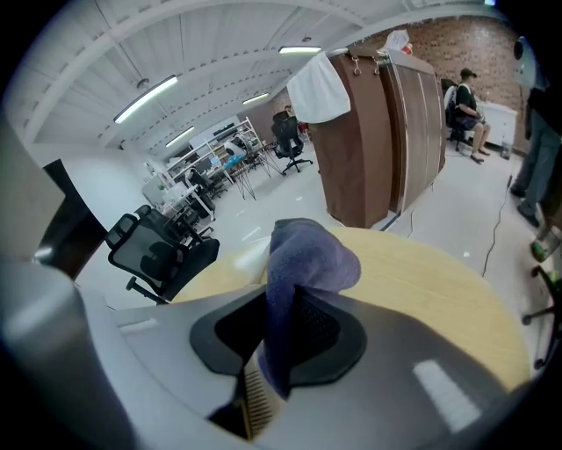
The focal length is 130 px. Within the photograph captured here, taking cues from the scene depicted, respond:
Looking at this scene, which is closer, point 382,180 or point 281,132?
point 382,180

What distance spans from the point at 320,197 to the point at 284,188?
2.590 ft

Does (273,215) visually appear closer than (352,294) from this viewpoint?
No

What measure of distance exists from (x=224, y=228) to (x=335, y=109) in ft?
7.231

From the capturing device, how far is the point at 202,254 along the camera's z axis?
86.8 cm

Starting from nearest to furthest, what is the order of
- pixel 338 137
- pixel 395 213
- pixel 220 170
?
pixel 338 137, pixel 395 213, pixel 220 170

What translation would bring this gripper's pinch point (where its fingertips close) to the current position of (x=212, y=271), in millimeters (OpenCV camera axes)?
(-146, 58, 152)

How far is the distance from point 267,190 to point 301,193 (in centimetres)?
86.3

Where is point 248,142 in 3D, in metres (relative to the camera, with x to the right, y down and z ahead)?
(-0.626, -1.416, 2.177)

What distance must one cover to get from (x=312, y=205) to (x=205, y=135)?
16.331 ft

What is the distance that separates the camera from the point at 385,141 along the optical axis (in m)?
0.446

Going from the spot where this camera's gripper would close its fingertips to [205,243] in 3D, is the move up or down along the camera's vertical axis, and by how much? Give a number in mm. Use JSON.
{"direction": "down", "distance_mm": 125}

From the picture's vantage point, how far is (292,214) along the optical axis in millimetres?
1610

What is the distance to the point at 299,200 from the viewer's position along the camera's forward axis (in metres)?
1.784

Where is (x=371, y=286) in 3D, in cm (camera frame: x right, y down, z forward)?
(9.7, 7.3, 12.1)

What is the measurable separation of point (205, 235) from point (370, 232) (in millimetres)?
2496

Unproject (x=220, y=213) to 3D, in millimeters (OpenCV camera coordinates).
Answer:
(-1336, -159, 2720)

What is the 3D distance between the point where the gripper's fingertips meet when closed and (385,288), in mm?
119

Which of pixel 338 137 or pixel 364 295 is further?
pixel 338 137

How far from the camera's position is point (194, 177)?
313.4 cm

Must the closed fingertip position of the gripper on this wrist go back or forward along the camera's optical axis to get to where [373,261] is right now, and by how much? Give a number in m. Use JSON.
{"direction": "forward", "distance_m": 0.033}

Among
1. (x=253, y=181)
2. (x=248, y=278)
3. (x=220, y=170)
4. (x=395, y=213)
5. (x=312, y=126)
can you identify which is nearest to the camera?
(x=248, y=278)

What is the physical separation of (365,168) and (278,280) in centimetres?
57.6

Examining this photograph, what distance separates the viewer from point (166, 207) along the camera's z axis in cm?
196.9

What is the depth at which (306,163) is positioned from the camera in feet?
8.852

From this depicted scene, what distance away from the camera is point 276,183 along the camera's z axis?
8.455 feet

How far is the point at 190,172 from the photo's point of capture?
120.05 inches
